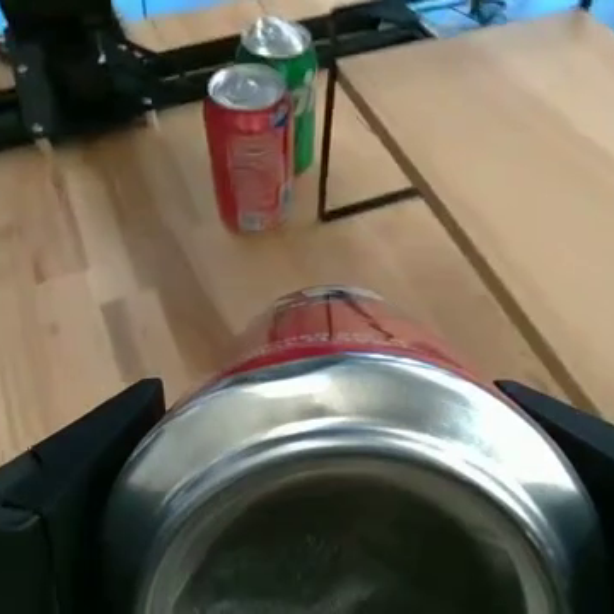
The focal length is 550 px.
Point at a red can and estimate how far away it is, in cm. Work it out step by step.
Pixel: (248, 145)
Edge pixels: (247, 63), (251, 230)
Apparent size = √((251 − 247)² + (230 − 63)²) = 167 px
True size ≈ 12.7 cm
Depth = focal length × true size ÷ apparent size = 550 × 12.7 ÷ 167 = 41.8 cm
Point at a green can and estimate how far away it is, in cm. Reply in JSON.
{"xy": [283, 69], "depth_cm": 41.0}
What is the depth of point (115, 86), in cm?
53.4
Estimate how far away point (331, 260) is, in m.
0.454
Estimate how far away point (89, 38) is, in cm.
50.1
